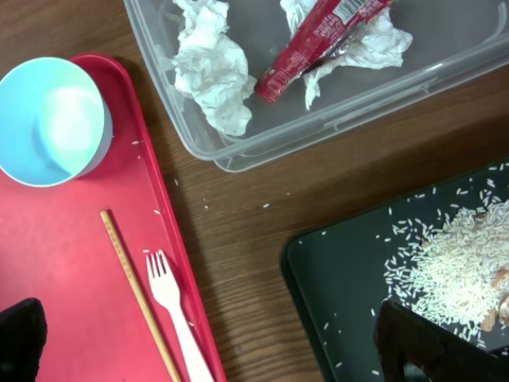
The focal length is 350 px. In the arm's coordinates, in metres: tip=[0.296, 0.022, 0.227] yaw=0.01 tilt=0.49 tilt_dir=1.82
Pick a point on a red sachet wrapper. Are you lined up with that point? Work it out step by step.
Red sachet wrapper: pixel (336, 15)
Spot straight below the gripper: (242, 238)
Error right in the image ~ 0.081 m
Error up in the image ~ 0.193 m
Image right, in the arm's axes = (cos(yaw), sin(yaw)) = (cos(0.01), sin(0.01)) = (1.000, 0.010)
Image up, in the arm's axes = (-sin(yaw), cos(yaw)) = (-0.010, 1.000)
Move = error right * image right + error up * image up = 0.081 * (1.000, 0.010) + 0.193 * (-0.010, 1.000) = (0.079, 0.194) m
Goal = tip + move = (0.296, 0.022) + (0.079, 0.194) = (0.375, 0.216) m
Distance to move = sqrt(0.079**2 + 0.194**2) = 0.209 m
Lined up (within 0.02 m)? 0.209 >= 0.02, so no
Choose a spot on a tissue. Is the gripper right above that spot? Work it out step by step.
Tissue: pixel (214, 81)
Spot straight below the gripper: (242, 238)
Error right in the image ~ -0.022 m
Error up in the image ~ 0.137 m
Image right, in the arm's axes = (cos(yaw), sin(yaw)) = (cos(0.01), sin(0.01)) = (1.000, 0.010)
Image up, in the arm's axes = (-sin(yaw), cos(yaw)) = (-0.010, 1.000)
Move = error right * image right + error up * image up = -0.022 * (1.000, 0.010) + 0.137 * (-0.010, 1.000) = (-0.023, 0.137) m
Goal = tip + move = (0.296, 0.022) + (-0.023, 0.137) = (0.273, 0.159) m
Distance to move = sqrt((-0.023)**2 + 0.137**2) = 0.139 m
Lined up (within 0.02 m)? 0.139 >= 0.02, so no
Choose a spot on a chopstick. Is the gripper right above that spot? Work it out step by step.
Chopstick: pixel (105, 216)
Spot straight below the gripper: (242, 238)
Error right in the image ~ -0.137 m
Error up in the image ~ 0.019 m
Image right, in the arm's axes = (cos(yaw), sin(yaw)) = (cos(0.01), sin(0.01)) = (1.000, 0.010)
Image up, in the arm's axes = (-sin(yaw), cos(yaw)) = (-0.010, 1.000)
Move = error right * image right + error up * image up = -0.137 * (1.000, 0.010) + 0.019 * (-0.010, 1.000) = (-0.137, 0.018) m
Goal = tip + move = (0.296, 0.022) + (-0.137, 0.018) = (0.159, 0.040) m
Distance to move = sqrt((-0.137)**2 + 0.018**2) = 0.138 m
Lined up (within 0.02 m)? 0.138 >= 0.02, so no
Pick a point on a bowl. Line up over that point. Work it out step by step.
Bowl: pixel (49, 118)
Spot straight below the gripper: (242, 238)
Error right in the image ~ -0.201 m
Error up in the image ~ 0.122 m
Image right, in the arm's axes = (cos(yaw), sin(yaw)) = (cos(0.01), sin(0.01)) = (1.000, 0.010)
Image up, in the arm's axes = (-sin(yaw), cos(yaw)) = (-0.010, 1.000)
Move = error right * image right + error up * image up = -0.201 * (1.000, 0.010) + 0.122 * (-0.010, 1.000) = (-0.202, 0.120) m
Goal = tip + move = (0.296, 0.022) + (-0.202, 0.120) = (0.094, 0.142) m
Distance to move = sqrt((-0.202)**2 + 0.120**2) = 0.235 m
Lined up before moving (within 0.02 m)? 0.235 >= 0.02, so no
